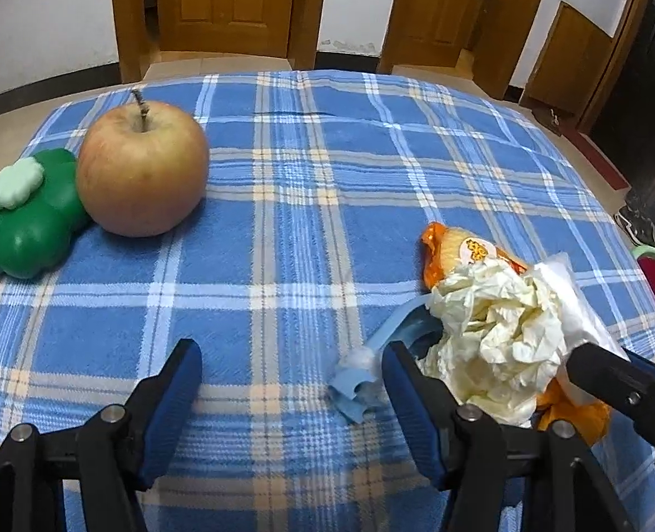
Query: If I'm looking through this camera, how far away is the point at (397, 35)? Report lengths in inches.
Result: about 59.4 in
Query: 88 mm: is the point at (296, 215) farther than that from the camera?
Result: yes
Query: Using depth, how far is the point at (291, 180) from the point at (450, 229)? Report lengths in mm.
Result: about 97 mm
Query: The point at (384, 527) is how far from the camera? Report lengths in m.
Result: about 0.101 m
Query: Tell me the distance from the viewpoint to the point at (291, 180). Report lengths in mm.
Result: about 201 mm
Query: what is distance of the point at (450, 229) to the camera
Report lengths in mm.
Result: about 173 mm
